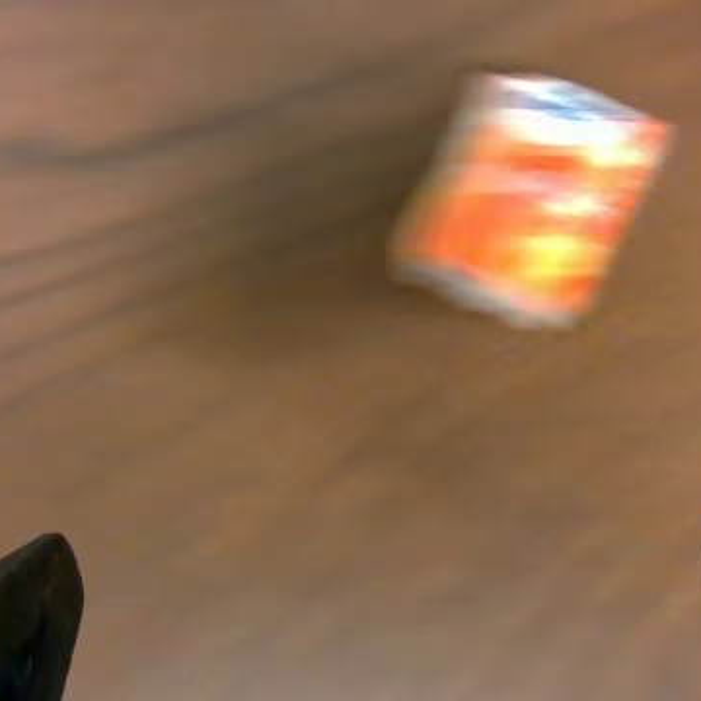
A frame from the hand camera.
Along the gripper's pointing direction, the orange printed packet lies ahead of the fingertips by 4.9 inches.
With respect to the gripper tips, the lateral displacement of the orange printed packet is 1.6 inches right.
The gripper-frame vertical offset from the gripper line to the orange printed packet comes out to 0.9 inches up.
